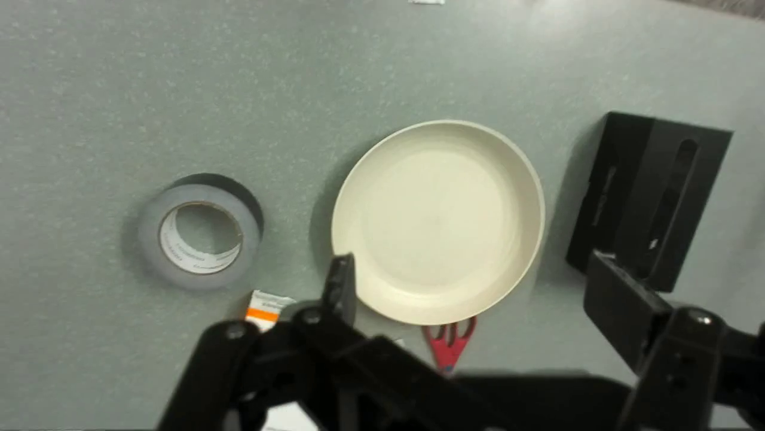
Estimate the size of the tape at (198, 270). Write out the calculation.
True span ≈ 12.2 cm
Edge pixels: (178, 286), (220, 175)
Span in the image = √((220 − 178)² + (286 − 175)²) = 119 px
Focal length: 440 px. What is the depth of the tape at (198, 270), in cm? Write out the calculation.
Depth = focal length × true span ÷ span in the image = 440 × 12.2 ÷ 119 = 45.1 cm
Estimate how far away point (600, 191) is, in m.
0.522
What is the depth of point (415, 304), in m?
0.548
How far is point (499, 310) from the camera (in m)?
0.587
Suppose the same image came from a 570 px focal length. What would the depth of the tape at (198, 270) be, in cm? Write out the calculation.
Depth = focal length × true span ÷ span in the image = 570 × 12.2 ÷ 119 = 58.4 cm
